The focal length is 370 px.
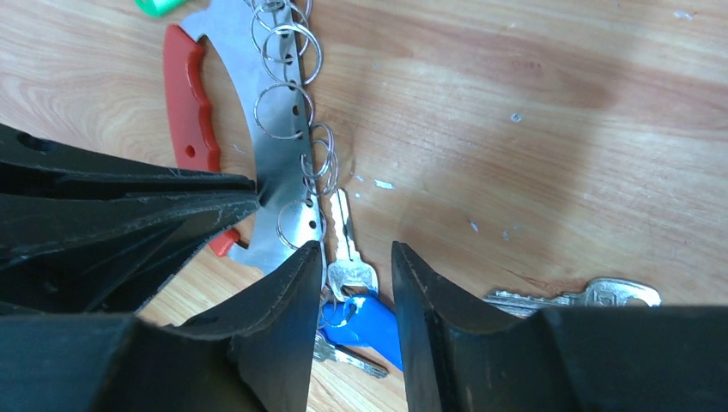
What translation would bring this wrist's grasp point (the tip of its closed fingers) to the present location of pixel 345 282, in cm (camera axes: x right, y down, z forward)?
(-0.1, 1.8, 2.0)

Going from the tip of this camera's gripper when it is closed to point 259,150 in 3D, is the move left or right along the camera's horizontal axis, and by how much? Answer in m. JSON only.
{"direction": "left", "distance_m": 0.040}

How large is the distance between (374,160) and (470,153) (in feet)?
0.122

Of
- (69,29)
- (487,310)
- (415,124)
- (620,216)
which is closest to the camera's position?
(487,310)

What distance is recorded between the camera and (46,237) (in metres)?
0.101

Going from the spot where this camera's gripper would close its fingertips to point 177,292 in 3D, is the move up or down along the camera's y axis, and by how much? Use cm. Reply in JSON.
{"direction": "down", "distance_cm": 4.1}

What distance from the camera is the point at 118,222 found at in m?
0.119

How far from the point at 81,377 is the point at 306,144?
132 millimetres

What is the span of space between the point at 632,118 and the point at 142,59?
221mm

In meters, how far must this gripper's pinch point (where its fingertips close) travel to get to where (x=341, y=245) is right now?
0.016

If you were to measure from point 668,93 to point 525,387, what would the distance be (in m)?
0.099

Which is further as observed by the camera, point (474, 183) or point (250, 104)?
point (250, 104)

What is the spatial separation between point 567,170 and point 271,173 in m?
0.119

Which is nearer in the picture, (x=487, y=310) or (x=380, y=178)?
(x=487, y=310)

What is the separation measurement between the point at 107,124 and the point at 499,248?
23.9 cm

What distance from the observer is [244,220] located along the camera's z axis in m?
0.192

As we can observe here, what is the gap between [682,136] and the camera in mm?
98

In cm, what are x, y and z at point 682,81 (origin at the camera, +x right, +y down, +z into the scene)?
(8.4, -3.2, 9.5)

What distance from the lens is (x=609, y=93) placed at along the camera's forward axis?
10.3 centimetres

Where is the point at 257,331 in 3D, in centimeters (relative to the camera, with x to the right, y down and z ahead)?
(-1.7, 2.2, 6.2)

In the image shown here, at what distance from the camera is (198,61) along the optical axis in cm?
17.6

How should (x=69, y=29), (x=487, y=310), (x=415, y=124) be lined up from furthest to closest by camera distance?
(x=69, y=29) → (x=415, y=124) → (x=487, y=310)

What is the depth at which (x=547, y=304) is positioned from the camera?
0.420 ft

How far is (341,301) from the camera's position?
0.173 metres

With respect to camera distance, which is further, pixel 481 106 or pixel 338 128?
pixel 338 128

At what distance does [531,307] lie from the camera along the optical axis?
5.14 inches

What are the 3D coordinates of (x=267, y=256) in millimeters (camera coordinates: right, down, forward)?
(-48, 27, 190)
